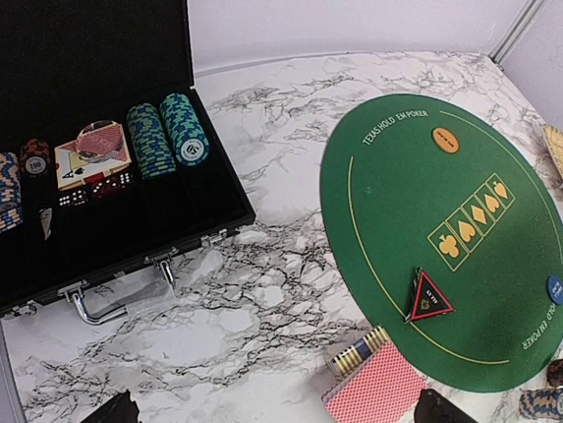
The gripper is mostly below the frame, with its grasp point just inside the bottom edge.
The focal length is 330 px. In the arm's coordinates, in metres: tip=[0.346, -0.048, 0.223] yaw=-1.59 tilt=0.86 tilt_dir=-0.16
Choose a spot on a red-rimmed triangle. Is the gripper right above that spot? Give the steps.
Red-rimmed triangle: at (430, 304)
Where the gripper would land: (239, 393)
Gap right in the image ~ 0.209 m
Gap up in the image ~ 0.083 m
Image right, in the arm's axes = (cos(yaw), sin(yaw)) = (cos(-1.59), sin(-1.59)) = (-0.019, -1.000)
Image up, in the arm's axes = (-sin(yaw), cos(yaw)) = (1.000, -0.019)
Move = gap right * image right + gap up * image up = 0.209 * (-0.019, -1.000) + 0.083 * (1.000, -0.019) = (0.079, -0.211) m
New position = tip + move = (0.346, -0.048) + (0.079, -0.211) = (0.425, -0.259) m
Length of the move = sqrt(0.079**2 + (-0.211)**2) = 0.225 m
Lined up (within 0.02 m)? 0.225 >= 0.02, so no
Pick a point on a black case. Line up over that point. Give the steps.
Black case: at (44, 68)
Where the gripper would land: (239, 393)
Gap right in the image ~ -0.241 m
Gap up in the image ~ 0.303 m
Image right, in the arm's axes = (cos(yaw), sin(yaw)) = (cos(-1.59), sin(-1.59)) = (-0.019, -1.000)
Image up, in the arm's axes = (-sin(yaw), cos(yaw)) = (1.000, -0.019)
Move = gap right * image right + gap up * image up = -0.241 * (-0.019, -1.000) + 0.303 * (1.000, -0.019) = (0.308, 0.235) m
New position = tip + move = (0.346, -0.048) + (0.308, 0.235) = (0.654, 0.187) m
Length of the move = sqrt(0.308**2 + 0.235**2) = 0.387 m
Already lined up (within 0.02 m)? 0.387 >= 0.02, so no
